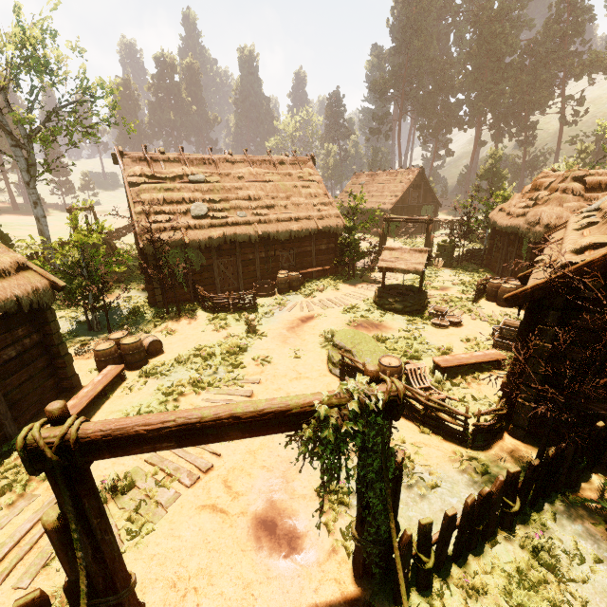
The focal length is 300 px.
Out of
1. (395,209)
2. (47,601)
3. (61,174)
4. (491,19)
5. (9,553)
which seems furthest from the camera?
(61,174)

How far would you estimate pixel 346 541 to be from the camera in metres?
5.27

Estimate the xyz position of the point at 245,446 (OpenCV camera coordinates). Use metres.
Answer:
(-1.45, 3.54, 7.53)

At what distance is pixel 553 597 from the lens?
4488mm

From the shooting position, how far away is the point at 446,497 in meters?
5.83

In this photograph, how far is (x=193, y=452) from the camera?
285 inches

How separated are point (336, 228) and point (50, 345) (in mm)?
16015

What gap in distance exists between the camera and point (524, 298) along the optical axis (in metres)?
6.41

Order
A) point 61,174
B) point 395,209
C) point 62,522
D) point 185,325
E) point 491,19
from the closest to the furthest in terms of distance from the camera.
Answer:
point 62,522, point 185,325, point 395,209, point 491,19, point 61,174

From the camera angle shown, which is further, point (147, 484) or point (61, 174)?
point (61, 174)

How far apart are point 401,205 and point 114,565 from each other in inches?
1529

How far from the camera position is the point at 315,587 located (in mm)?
4734

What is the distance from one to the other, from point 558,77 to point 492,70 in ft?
44.0

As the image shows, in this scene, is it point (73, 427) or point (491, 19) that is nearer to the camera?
point (73, 427)

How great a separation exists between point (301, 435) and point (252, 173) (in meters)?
19.0

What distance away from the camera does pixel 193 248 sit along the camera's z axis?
16328mm

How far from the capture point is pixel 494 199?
70.7ft

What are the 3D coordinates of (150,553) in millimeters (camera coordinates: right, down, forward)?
(-2612, 4262, 5176)

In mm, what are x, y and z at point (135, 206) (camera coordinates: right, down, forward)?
(-8723, -5037, 15727)

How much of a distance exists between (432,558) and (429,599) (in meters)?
0.73

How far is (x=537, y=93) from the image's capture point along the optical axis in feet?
150

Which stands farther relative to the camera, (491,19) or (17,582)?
(491,19)

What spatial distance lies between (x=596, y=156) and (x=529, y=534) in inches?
2545
